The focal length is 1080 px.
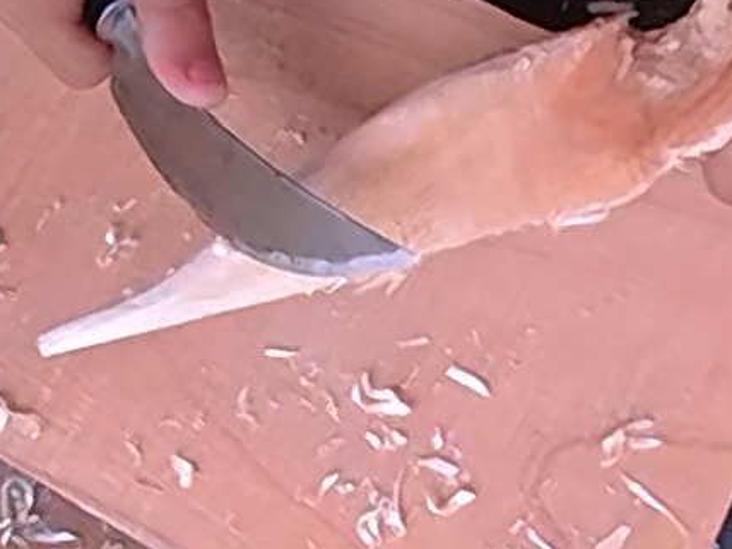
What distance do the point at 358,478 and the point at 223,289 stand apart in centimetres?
8.1

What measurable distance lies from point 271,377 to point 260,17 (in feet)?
0.39

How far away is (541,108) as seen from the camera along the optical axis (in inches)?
11.95

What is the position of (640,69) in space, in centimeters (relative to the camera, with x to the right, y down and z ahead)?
(7.3, -5.7, 30.9)

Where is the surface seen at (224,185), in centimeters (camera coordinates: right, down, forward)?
(-3.6, -2.3, 27.1)

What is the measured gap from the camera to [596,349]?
0.35 meters

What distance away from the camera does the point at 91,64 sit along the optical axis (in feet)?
0.98

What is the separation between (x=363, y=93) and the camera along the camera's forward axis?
352mm

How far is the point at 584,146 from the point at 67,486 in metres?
0.18

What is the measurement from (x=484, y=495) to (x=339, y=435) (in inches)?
1.82

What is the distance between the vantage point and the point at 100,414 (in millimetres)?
328

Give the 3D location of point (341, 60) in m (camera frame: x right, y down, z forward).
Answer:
(-0.009, -0.070, 0.353)

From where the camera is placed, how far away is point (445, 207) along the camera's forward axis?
301mm

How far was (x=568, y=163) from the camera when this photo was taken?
308 millimetres

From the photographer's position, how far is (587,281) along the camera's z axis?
1.155 ft

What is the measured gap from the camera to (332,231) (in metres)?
0.25
